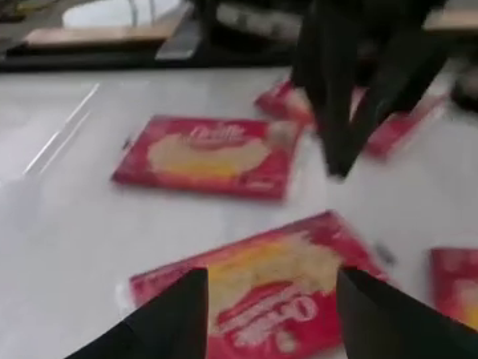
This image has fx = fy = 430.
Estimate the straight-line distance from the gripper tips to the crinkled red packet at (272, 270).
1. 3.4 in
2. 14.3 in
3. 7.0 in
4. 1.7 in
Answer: 3
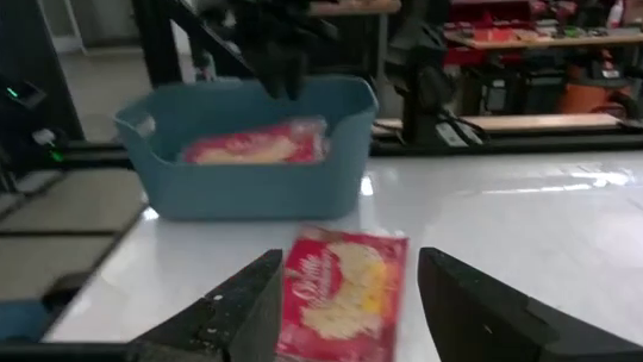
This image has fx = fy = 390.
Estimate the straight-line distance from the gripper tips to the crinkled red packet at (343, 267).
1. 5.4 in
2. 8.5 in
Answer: 2
